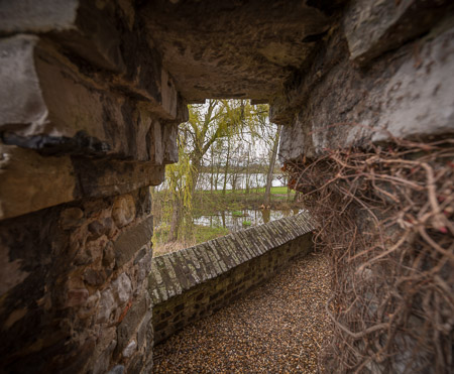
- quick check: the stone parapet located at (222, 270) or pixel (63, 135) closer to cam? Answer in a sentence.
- Of the stone parapet located at (222, 270) and pixel (63, 135), the shallower in depth is pixel (63, 135).
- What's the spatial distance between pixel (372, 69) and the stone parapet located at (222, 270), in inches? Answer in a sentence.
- Pixel (372, 69) and the stone parapet located at (222, 270) sit about 114.2 in from each other.
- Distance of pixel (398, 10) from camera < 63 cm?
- No
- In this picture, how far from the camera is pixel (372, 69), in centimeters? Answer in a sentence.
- The camera is separated from pixel (372, 69) by 151.2 cm.
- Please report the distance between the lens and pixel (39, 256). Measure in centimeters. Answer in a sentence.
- Pixel (39, 256) is at a depth of 142.0 cm.
